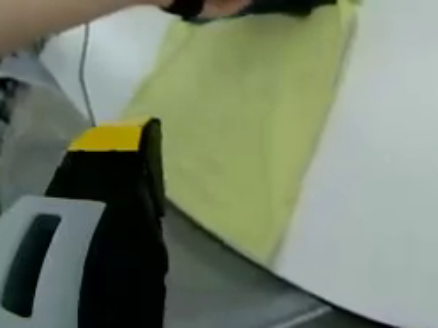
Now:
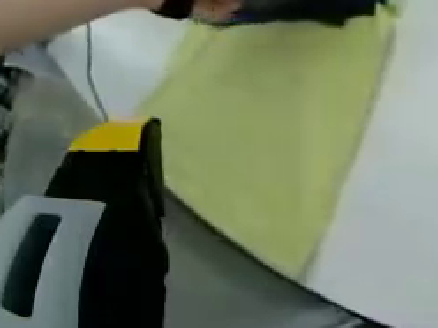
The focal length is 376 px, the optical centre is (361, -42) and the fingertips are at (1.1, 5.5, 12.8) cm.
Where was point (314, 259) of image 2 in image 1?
[281, 245]
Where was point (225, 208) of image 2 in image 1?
[202, 199]
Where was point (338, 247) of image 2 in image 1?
[302, 234]
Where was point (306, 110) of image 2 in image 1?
[275, 101]
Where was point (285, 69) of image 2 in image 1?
[256, 62]
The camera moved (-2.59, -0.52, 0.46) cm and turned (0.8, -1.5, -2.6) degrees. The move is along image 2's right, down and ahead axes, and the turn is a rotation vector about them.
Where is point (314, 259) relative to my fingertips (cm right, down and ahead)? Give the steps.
In image 1: (281, 245)
Lens distortion: too large to triangulate
Estimated depth ≈ 19.1 cm
Right of the camera ≈ -3.1 cm
Down from the camera ≈ 20.3 cm
Offset = (right, down, depth) − fingertips = (-3.1, 20.3, 19.1) − (1.1, 5.5, 12.8) = (-4.2, 14.8, 6.3) cm
Between the fingers? no
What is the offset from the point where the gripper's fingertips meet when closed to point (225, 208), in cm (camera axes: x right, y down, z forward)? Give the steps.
In image 1: (202, 199)
Lens distortion: too large to triangulate
Estimated depth ≈ 25.6 cm
Right of the camera ≈ -11.7 cm
Down from the camera ≈ 21.7 cm
Offset = (right, down, depth) − fingertips = (-11.7, 21.7, 25.6) − (1.1, 5.5, 12.8) = (-12.8, 16.2, 12.8) cm
Between the fingers? no
